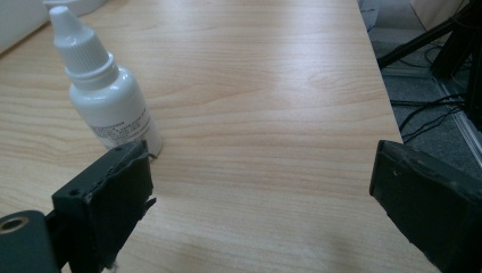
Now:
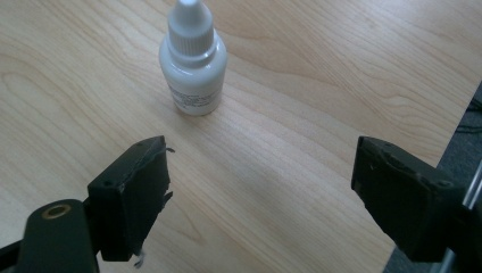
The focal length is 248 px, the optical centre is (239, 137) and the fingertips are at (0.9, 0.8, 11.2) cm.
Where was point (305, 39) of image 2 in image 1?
[218, 74]
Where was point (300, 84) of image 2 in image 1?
[231, 102]
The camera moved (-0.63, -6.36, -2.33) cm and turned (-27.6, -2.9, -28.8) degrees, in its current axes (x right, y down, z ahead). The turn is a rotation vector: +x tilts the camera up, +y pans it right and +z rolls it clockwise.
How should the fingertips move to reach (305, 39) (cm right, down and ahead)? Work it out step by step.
In image 1: (218, 74)
Lens distortion: small
Without the rotation = (218, 74) rotated by (27.6, 2.9, 28.8) degrees = (305, -79)
Shift in y = -79 − 39 = -118 px
Pixels from centre = -79 − 137 = -216 px
Depth = (focal length × move down − pixels from centre × move ahead) / shift = (248 × (-6.36) − (-216) × (-2.33)) / (-118) = (-1577.28 − 503.28) / (-118) = -2080.56 / (-118) = 17.6 cm
Right of the camera = (x − centre x) × depth / focal length = (305 − 239) × 17.6 / 248 = 4.7 cm
Down from the camera = (y − centre y) × depth / focal length = (39 − 137) × 17.6 / 248 = -7.0 cm
From the fingertips = (right, down, depth) − fingertips = (4.7, -7.0, 17.6) − (0.9, 0.8, 11.2) = (3.8, -7.8, 6.4) cm
Between the fingers? no
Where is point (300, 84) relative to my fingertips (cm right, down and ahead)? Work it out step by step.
In image 1: (231, 102)
Lens distortion: small
Without the rotation = (231, 102) rotated by (27.6, 2.9, 28.8) degrees = (299, -31)
Shift in y = -31 − 84 = -115 px
Pixels from centre = -31 − 137 = -168 px
Depth = (focal length × move down − pixels from centre × move ahead) / shift = (248 × (-6.36) − (-168) × (-2.33)) / (-115) = (-1577.28 − 391.44) / (-115) = -1968.72 / (-115) = 17.1 cm
Right of the camera = (x − centre x) × depth / focal length = (300 − 239) × 17.1 / 248 = 4.2 cm
Down from the camera = (y − centre y) × depth / focal length = (84 − 137) × 17.1 / 248 = -3.7 cm
From the fingertips = (right, down, depth) − fingertips = (4.2, -3.7, 17.1) − (0.9, 0.8, 11.2) = (3.3, -4.5, 5.9) cm
Between the fingers? no
